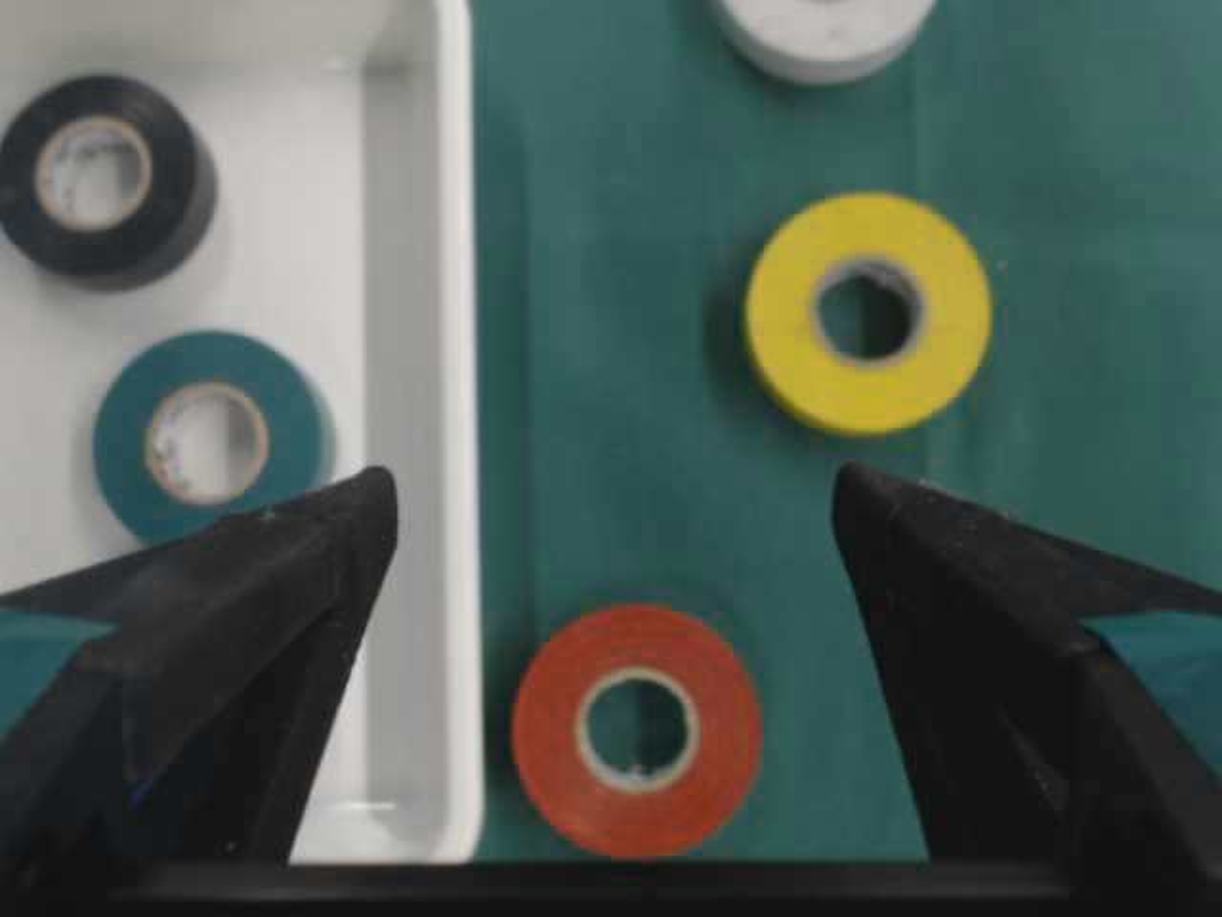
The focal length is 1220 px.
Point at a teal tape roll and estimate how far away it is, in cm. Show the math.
Location: (149, 491)
Edges: (97, 466), (312, 388)
Span in the image = sqrt((312 - 97)^2 + (466 - 388)^2) = 229 px
Actual span ≈ 7.1 cm
Depth = focal length * actual span / span in the image = 1220 * 7.1 / 229 = 37.8 cm
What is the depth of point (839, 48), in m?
0.39
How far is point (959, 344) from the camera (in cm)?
37.6
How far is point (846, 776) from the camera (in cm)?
37.7
